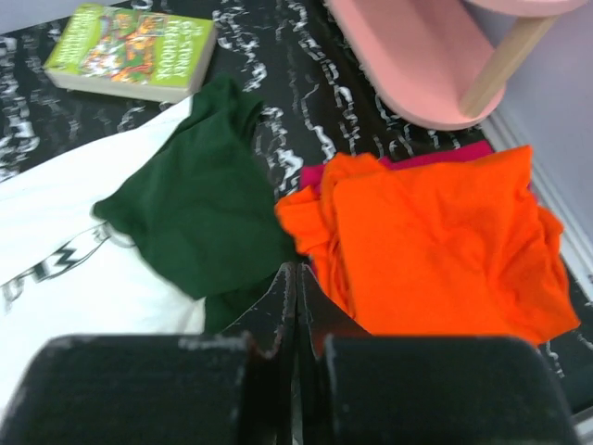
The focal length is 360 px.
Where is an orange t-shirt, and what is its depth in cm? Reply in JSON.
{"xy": [437, 249], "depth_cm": 32.4}
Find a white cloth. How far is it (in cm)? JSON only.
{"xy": [75, 277], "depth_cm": 41.5}
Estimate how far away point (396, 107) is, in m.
0.47
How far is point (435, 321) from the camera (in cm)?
30.9
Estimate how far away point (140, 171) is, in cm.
43.8
